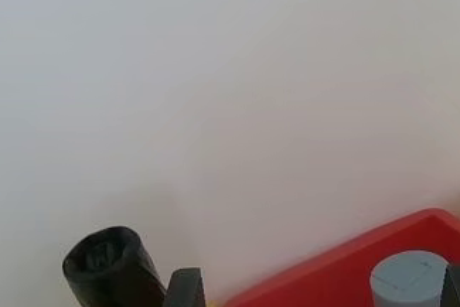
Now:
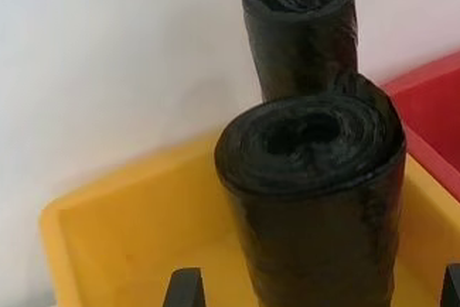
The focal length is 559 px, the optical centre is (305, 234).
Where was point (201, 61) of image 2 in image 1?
hidden
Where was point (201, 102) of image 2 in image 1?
out of view
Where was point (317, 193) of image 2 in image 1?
out of view
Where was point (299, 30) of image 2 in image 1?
[92, 285]
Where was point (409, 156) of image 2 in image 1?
out of view
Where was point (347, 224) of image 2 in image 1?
out of view
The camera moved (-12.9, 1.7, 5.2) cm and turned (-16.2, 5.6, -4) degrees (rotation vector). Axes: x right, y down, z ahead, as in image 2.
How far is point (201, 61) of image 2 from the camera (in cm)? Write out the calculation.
In image 1: hidden, so can't triangulate
Depth by eye ≈ 30.3 cm
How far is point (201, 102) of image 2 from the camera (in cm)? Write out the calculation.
In image 1: out of view, so can't triangulate
Depth by eye ≈ 32.0 cm
